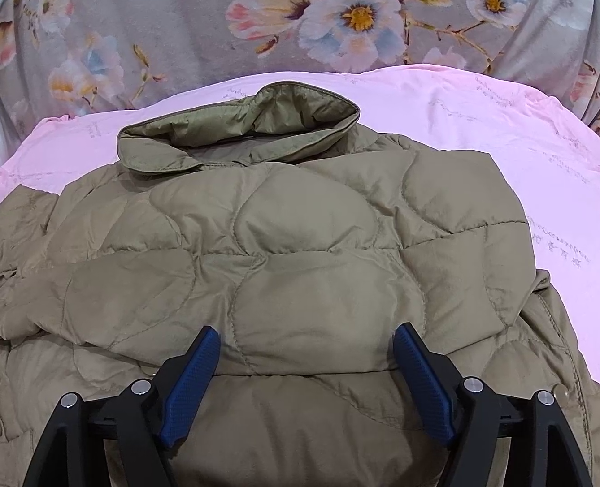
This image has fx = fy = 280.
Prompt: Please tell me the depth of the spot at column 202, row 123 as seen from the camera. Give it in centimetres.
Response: 26.8

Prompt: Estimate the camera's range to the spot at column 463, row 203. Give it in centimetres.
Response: 15.0

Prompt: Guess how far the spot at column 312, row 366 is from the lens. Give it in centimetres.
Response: 9.5

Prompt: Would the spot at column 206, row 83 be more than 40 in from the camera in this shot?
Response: no

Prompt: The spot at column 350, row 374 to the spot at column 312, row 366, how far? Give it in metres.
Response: 0.015

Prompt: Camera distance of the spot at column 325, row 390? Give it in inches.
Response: 3.5

